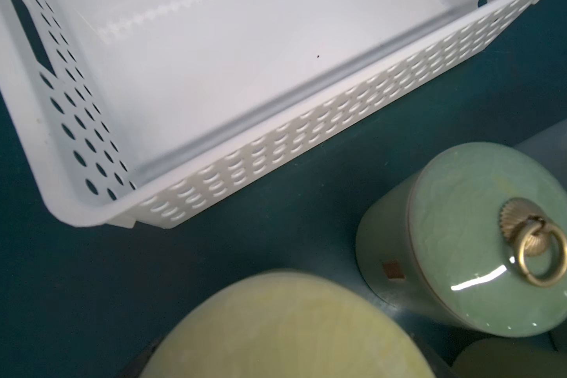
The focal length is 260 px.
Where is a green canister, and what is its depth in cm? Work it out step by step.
Location: (471, 248)
Edges: (456, 325), (497, 144)
Apparent size = √((497 − 456)² + (325 − 144)²) = 186 px
Real size ≈ 7.6 cm
Depth = focal length × real size / apparent size = 260 × 7.6 / 186 = 10.6 cm
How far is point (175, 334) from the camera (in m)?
0.06
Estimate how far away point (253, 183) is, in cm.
19.3
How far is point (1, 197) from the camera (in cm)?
17.7
